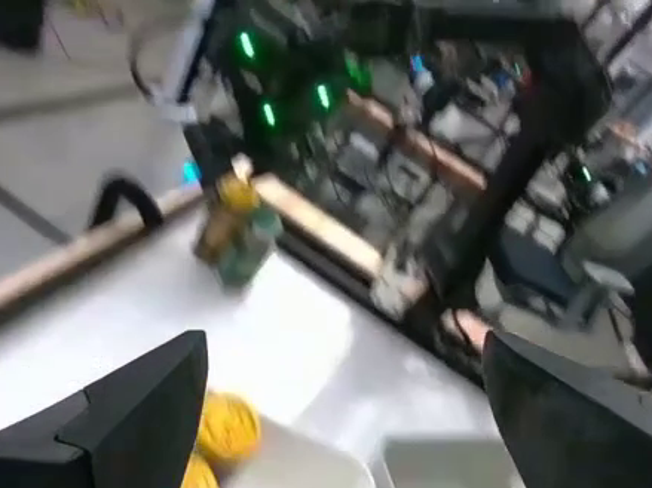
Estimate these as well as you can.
(1) If a printer prints this photo starting from its top edge, which of the green-lidded jar at (245,257) or the yellow-lidded jar at (229,430) gets printed first?
Solution: The green-lidded jar.
(2) If you crop this photo from the bottom edge upward, is the yellow-lidded jar at (229,430) the last of the two to be cut away, compared with the green-lidded jar at (245,257)?
Solution: No.
(3) With one ping from a sonar on the camera, would it pick up the echo off the yellow-lidded jar at (229,430) before the one off the green-lidded jar at (245,257)?
Solution: Yes.
